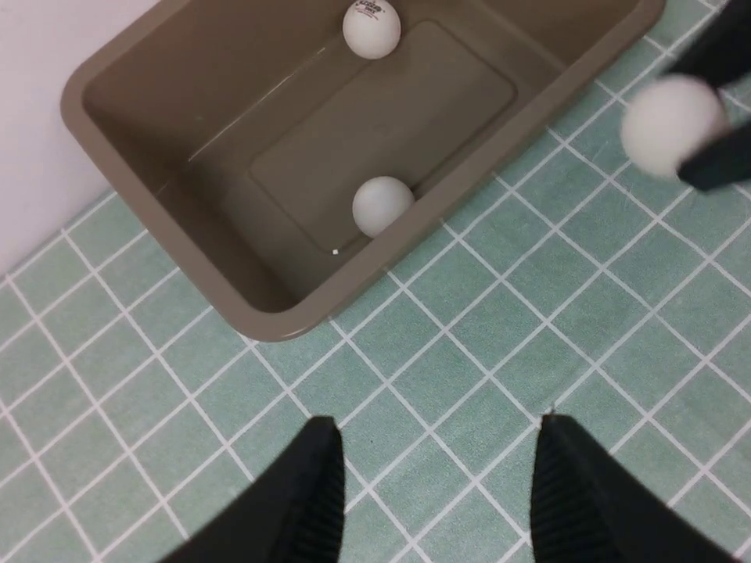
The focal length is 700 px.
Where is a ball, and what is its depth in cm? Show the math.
Position in the image: (385, 198)
Endpoints: (355, 223), (401, 182)
Apparent size = √((401 − 355)² + (223 − 182)²) = 62 px
Physical size ≈ 3.8 cm
Distance = focal length × physical size / apparent size = 700 × 3.8 / 62 = 42.9 cm
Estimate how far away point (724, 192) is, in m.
0.434
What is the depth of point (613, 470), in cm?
9.5
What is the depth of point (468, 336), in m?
0.424
